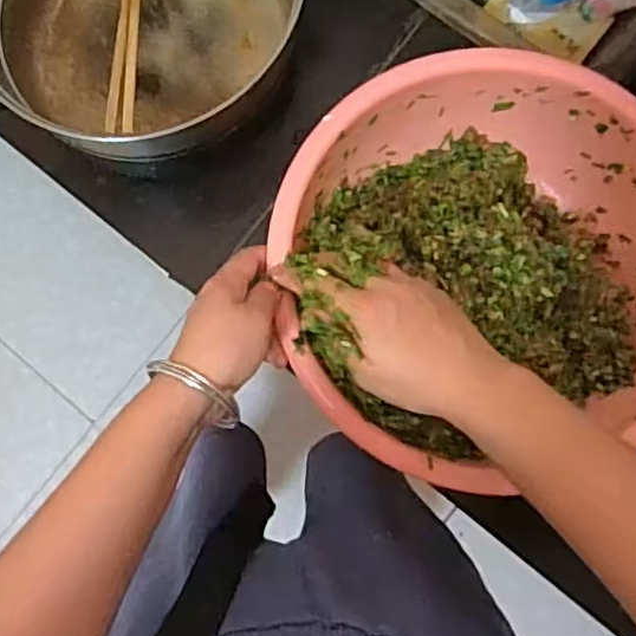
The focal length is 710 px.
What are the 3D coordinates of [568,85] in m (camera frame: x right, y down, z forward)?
(0.176, -0.166, 0.512)

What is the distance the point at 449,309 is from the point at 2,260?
3.765 ft

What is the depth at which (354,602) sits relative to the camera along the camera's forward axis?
0.456 meters

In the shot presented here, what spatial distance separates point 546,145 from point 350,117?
0.568ft

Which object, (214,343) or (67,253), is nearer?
(214,343)

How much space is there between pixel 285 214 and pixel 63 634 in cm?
28.7

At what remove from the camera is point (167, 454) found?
15.62 inches

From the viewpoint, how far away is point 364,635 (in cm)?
43.2

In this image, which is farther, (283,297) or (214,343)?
(283,297)

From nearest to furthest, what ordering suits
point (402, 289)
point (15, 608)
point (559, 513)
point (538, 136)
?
1. point (15, 608)
2. point (559, 513)
3. point (402, 289)
4. point (538, 136)

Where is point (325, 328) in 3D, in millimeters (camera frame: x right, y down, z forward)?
(4, 5, 453)

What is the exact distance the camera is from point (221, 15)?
0.600 m

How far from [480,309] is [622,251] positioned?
13.8 centimetres

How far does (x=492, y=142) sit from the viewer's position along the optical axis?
0.574 metres

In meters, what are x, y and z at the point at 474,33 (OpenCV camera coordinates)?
(0.122, -0.223, 0.553)

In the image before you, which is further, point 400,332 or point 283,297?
point 283,297

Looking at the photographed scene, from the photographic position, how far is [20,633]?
33.3 cm

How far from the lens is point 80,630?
353 mm

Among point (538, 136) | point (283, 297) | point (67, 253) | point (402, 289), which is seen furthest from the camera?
point (67, 253)

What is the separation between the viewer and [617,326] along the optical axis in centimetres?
52.7

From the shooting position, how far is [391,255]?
47.3 cm

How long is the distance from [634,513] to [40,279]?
3.925 feet

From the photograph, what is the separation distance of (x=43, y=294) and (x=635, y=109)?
1132 mm
